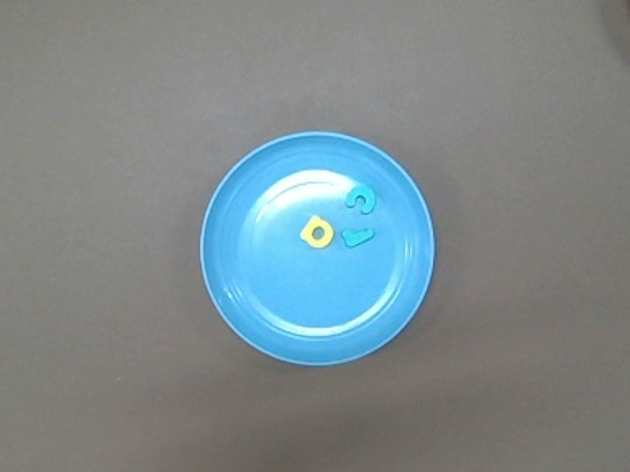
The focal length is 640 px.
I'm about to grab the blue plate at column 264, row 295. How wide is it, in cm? 19.8 cm
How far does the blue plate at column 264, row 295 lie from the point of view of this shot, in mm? 560 mm
